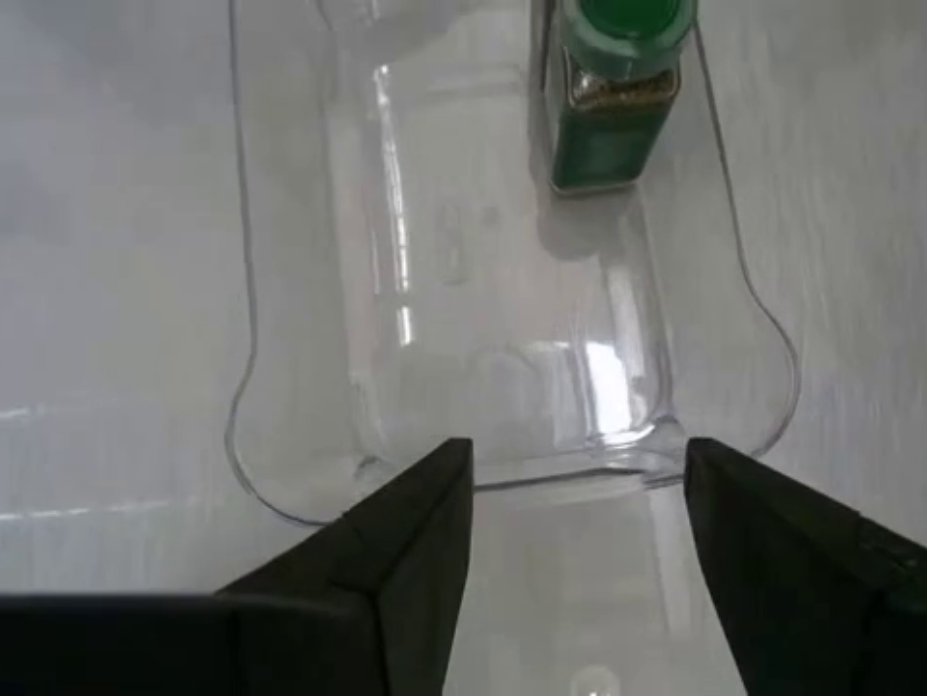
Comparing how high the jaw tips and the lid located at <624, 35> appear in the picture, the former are lower.
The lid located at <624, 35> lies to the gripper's right.
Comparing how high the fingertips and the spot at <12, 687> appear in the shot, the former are higher.
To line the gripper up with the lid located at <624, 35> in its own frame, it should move 2.1 cm to the right and 8.3 cm up.
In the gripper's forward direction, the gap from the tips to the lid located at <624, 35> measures 12.2 cm.
